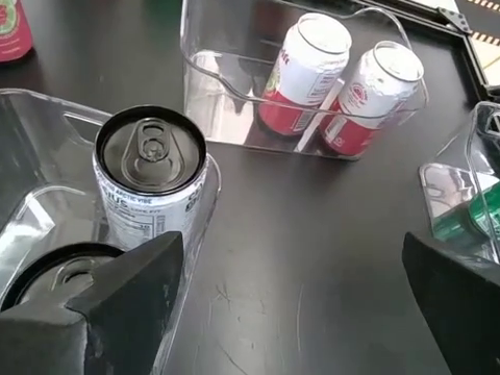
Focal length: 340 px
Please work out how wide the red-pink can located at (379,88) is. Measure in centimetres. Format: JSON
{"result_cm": 5.9}

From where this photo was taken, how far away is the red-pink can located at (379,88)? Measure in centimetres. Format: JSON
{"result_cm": 32.3}

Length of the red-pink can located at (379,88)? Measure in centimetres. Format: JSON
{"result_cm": 12.9}

